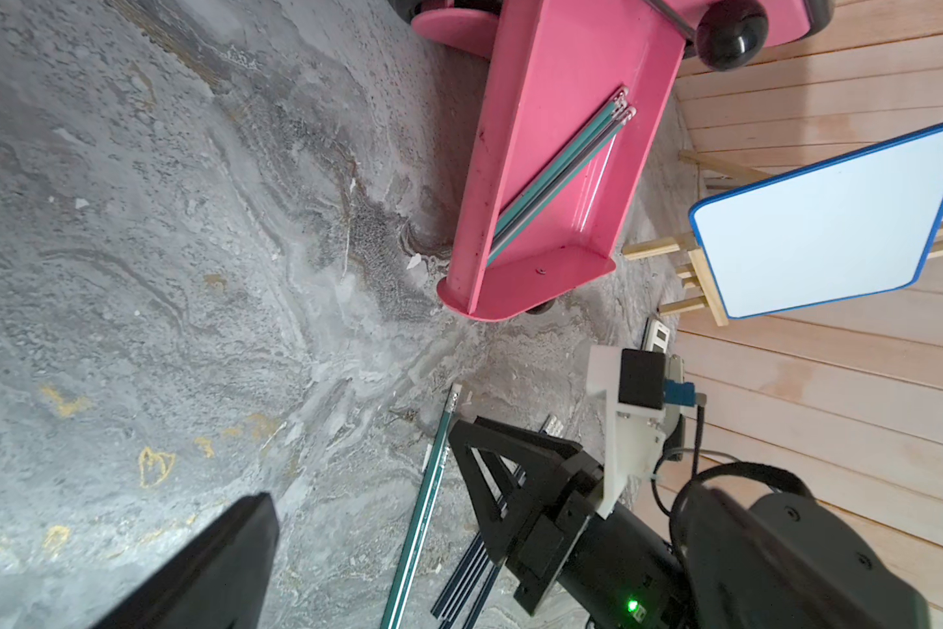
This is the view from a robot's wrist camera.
<question>would 10 centimetres of forward travel leave the gripper short of the round black knob</question>
<answer>Yes.</answer>
<question>Calculate the tool-frame translation, excluding approach, that aligns the gripper with the round black knob. (in centimeters) Number only. Use signs: + is left and up.</question>
<answer>[-11.5, 8.5]</answer>
